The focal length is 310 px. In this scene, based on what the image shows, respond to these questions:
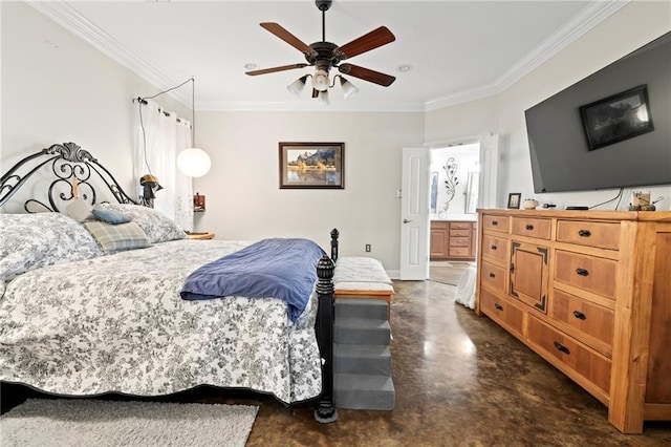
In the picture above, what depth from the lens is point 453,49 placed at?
3059mm

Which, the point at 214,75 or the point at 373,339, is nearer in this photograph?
the point at 373,339

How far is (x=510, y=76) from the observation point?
3596 mm

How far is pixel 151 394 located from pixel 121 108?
2.96 m

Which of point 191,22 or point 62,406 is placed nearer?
point 62,406

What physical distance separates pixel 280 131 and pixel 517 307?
3.88 m

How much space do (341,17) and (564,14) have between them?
1818 mm

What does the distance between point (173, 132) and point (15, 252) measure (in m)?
2.69

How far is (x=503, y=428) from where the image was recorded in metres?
1.64

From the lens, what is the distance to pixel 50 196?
2.47m

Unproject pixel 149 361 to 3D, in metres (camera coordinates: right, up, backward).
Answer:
(-0.99, -0.73, -1.62)

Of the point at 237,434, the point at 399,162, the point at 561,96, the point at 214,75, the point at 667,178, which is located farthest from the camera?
the point at 399,162

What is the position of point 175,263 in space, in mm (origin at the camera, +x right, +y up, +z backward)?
(-1042, -263, -1993)

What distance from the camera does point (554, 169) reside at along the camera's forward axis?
2775 millimetres

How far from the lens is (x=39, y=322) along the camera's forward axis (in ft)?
5.26

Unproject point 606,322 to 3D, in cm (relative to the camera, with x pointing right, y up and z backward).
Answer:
(155, -57, -175)

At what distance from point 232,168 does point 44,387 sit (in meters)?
3.59

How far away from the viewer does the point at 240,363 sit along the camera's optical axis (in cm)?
158

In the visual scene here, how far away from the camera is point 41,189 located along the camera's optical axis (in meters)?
2.43

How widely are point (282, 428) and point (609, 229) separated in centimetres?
211

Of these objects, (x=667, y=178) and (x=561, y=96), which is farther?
(x=561, y=96)

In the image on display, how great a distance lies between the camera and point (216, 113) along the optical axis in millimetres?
4762

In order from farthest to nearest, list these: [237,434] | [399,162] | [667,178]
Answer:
[399,162]
[667,178]
[237,434]
